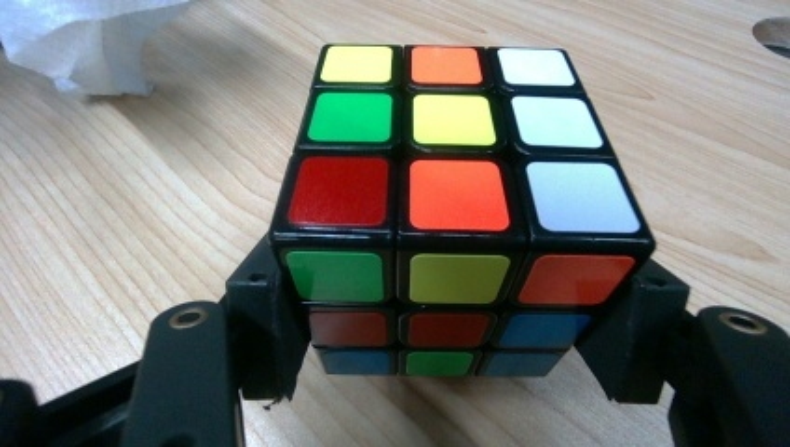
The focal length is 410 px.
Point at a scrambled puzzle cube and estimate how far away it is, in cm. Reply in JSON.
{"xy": [463, 237], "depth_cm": 6.0}
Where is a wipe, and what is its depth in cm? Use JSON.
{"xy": [75, 40], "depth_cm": 16.3}
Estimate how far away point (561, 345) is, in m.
0.084
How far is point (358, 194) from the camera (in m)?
0.064
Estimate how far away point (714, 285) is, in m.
0.138
